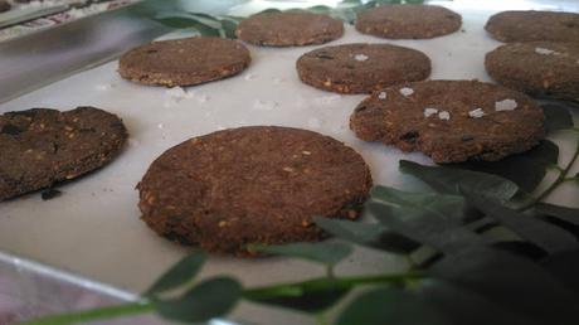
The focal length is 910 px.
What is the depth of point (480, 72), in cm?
39.0
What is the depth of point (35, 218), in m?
0.278
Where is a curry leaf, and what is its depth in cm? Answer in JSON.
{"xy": [461, 180], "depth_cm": 26.5}
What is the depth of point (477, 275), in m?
0.189
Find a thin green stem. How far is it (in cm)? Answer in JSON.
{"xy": [327, 285], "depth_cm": 19.2}
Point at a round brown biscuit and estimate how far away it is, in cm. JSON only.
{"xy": [251, 187], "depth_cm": 27.8}
